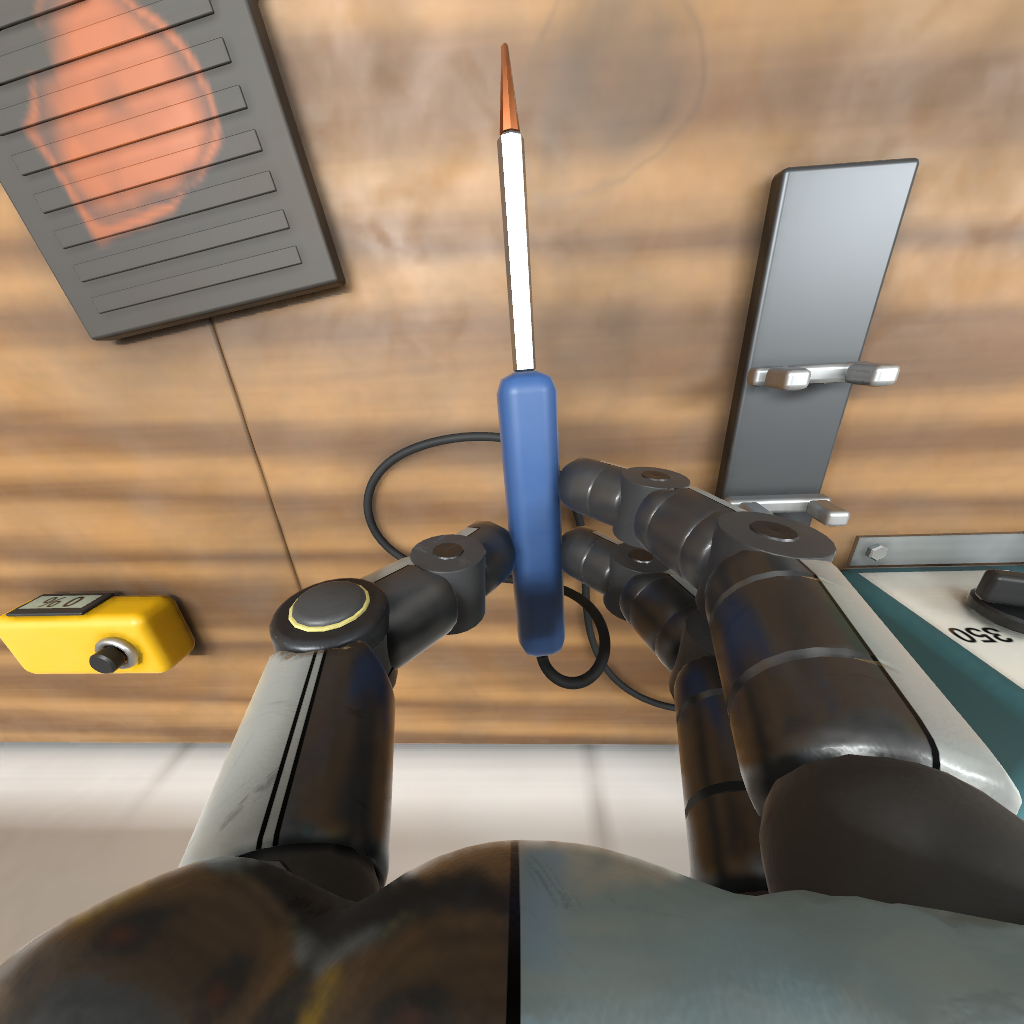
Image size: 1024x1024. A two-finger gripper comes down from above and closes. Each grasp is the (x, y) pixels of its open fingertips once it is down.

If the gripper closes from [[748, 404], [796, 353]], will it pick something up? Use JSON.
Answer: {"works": true}

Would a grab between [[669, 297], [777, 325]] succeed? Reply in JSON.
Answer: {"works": false, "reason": "misses"}

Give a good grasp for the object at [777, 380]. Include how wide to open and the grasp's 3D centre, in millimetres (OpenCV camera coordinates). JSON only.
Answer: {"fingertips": [[759, 406], [772, 342]], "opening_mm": 32, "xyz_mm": [134, -72, 201]}

